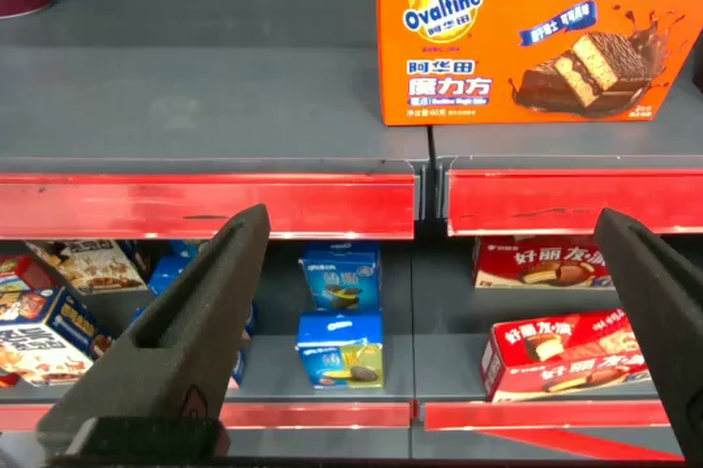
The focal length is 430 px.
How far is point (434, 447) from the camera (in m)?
0.580
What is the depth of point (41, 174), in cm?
25.3
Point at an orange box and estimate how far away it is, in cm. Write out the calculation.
Position in the image: (492, 59)
Endpoints: (380, 61), (684, 61)
Span in the image = 684 - 380 = 304 px
Actual span ≈ 16.9 cm
Distance = focal length × actual span / span in the image = 430 × 16.9 / 304 = 23.9 cm
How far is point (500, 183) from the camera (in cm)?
24.7
